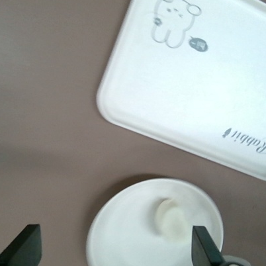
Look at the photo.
In the gripper frame, what's the up/down move from the current aim to the plate at 130,247? Measure in m. A rough figure will do. Answer: 0.11 down
How far forward must the end effector still travel before its fingertips draw level with the plate at 130,247? Measure in m. A rough figure will do. Number only. Answer: 0.21
